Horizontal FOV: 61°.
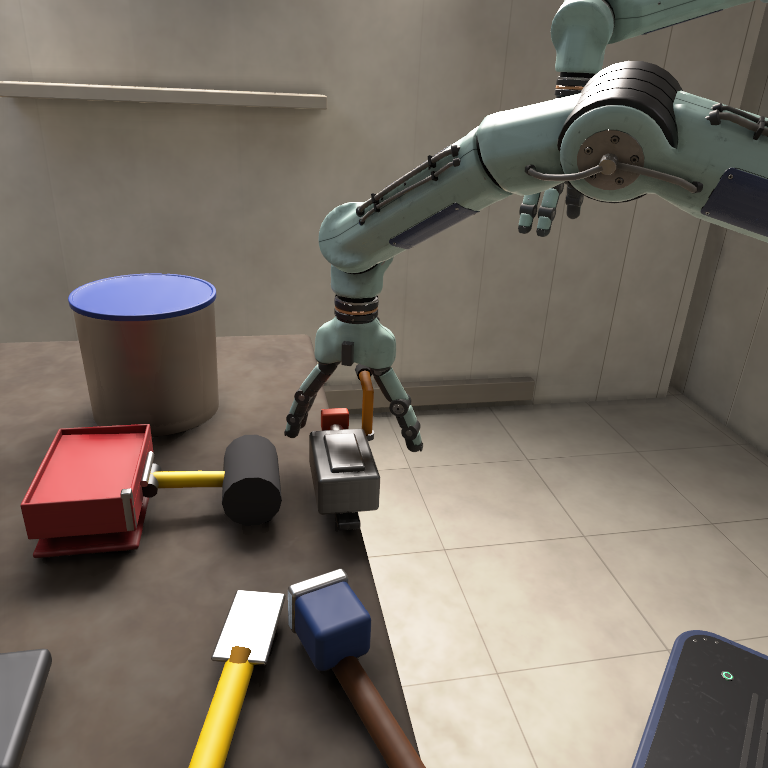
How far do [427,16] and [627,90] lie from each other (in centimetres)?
182.3

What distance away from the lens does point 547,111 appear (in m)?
0.61

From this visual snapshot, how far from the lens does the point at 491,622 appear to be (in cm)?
168.2

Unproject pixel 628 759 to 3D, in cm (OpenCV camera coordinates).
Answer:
(50.9, 78.1, 135.5)

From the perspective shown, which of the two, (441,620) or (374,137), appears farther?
(374,137)

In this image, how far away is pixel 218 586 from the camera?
0.75m

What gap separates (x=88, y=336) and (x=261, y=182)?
1388 millimetres

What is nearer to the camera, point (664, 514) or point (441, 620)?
point (441, 620)

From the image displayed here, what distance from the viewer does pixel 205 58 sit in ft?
6.69

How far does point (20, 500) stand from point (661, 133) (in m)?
0.88

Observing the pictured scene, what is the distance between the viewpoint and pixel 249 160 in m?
2.19

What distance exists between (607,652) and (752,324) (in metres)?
1.59

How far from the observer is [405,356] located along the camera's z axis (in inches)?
103.14

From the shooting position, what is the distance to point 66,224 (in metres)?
2.17

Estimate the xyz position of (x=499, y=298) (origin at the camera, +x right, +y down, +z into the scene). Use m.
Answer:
(0.460, -0.340, 2.591)

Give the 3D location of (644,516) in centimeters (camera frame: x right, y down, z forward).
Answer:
(85.2, 43.3, 213.0)

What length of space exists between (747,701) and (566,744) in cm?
38.3

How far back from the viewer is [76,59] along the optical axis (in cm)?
197.5

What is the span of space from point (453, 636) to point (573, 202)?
3.561 feet

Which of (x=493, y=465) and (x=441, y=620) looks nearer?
(x=441, y=620)

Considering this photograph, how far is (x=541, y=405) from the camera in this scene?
283.5 centimetres

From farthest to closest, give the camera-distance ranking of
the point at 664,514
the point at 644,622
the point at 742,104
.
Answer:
the point at 742,104 > the point at 664,514 > the point at 644,622

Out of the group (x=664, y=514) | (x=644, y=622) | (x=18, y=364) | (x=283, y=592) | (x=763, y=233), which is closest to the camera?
(x=763, y=233)
